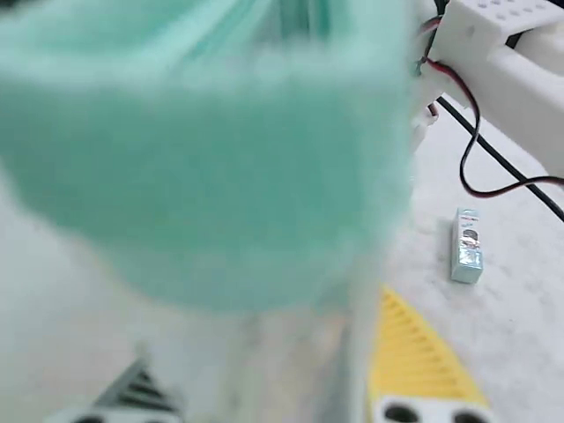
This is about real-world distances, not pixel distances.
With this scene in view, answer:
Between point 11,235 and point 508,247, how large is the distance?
0.376 meters

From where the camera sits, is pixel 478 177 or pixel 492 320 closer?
pixel 492 320

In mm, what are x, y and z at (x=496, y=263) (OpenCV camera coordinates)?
(145, 33, 271)

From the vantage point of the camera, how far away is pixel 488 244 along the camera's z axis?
28.3cm

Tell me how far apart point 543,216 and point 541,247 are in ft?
0.108

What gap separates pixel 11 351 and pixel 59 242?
0.292 ft

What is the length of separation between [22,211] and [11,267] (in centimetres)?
6.3

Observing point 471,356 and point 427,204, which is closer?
point 471,356

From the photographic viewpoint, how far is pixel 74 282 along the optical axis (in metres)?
0.282

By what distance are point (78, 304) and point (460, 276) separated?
25.4cm

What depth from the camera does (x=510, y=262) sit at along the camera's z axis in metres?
0.271

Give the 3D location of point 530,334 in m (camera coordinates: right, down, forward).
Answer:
(0.146, 0.070, 0.233)

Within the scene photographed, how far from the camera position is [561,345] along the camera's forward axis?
0.746 feet

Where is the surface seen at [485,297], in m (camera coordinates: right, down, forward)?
(0.128, 0.053, 0.253)

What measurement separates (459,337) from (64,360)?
236 millimetres

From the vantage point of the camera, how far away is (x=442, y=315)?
0.246 meters

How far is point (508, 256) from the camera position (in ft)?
0.898

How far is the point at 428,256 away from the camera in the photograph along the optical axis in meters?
0.279

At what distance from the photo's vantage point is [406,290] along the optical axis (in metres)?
0.261

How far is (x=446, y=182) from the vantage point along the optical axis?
0.331 m

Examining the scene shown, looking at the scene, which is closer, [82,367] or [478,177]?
[82,367]
